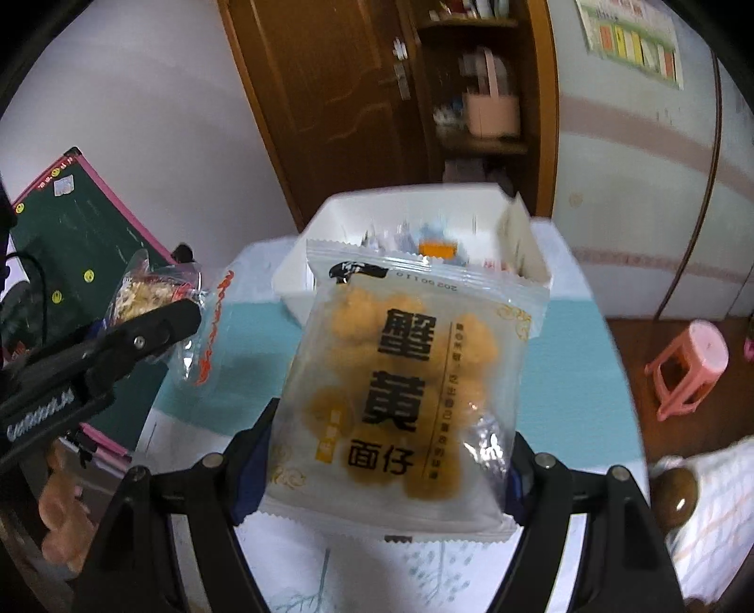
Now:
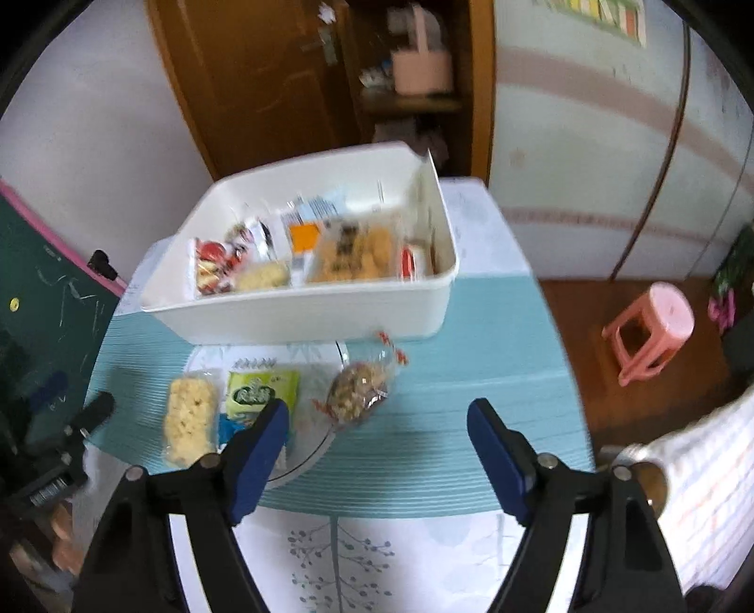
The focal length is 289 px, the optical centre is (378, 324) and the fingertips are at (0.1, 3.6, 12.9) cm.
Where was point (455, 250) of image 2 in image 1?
[550, 270]
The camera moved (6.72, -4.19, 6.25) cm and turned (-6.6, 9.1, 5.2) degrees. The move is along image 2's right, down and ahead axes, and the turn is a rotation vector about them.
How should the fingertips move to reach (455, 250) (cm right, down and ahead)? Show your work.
Same point in image 1: (550, 270)
Lens distortion: too large to triangulate
Depth ≈ 19.3 cm
Right of the camera ≈ 5.5 cm
Down from the camera ≈ -5.2 cm
From the fingertips = (right, down, depth) - fingertips = (5.5, -5.2, 19.3) - (0.1, 3.6, 12.9) = (5.4, -8.8, 6.4) cm
Between the fingers? no
